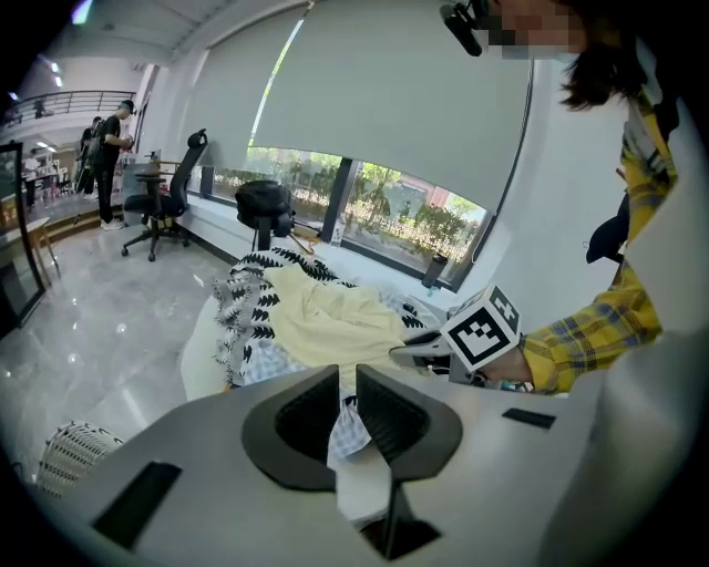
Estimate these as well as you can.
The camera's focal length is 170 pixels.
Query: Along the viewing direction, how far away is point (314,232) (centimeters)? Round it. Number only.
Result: 108
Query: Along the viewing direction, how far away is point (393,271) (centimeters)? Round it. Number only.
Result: 102
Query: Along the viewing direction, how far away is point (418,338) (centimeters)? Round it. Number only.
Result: 28
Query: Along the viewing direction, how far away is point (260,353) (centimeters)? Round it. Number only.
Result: 32
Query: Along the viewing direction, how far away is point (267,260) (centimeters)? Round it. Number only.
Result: 51
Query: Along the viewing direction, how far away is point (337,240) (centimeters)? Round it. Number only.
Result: 105
